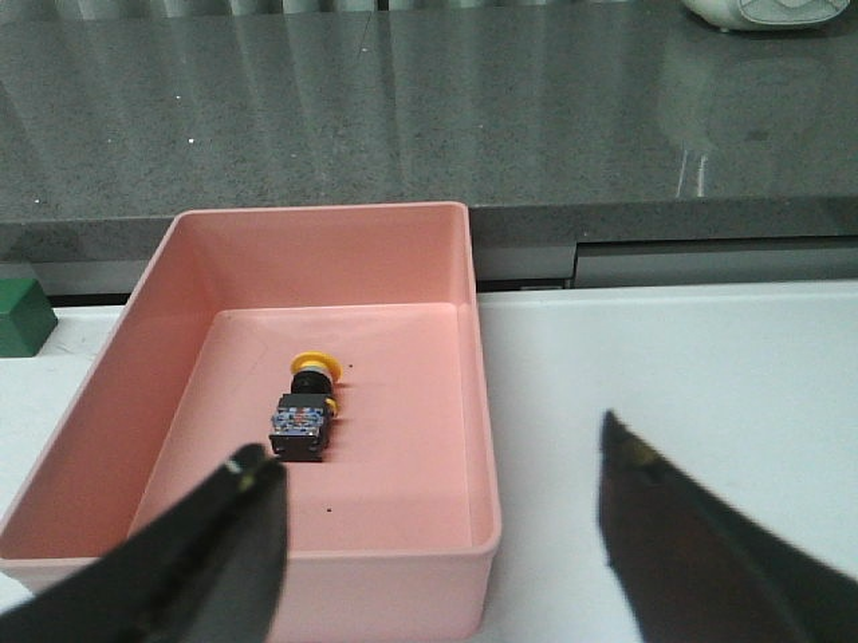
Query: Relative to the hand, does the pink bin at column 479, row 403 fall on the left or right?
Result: Right
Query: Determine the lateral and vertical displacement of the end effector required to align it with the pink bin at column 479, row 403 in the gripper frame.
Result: Right: 1.0 inches, down: 4.4 inches
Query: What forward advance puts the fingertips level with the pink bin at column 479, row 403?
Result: Around 9.1 inches
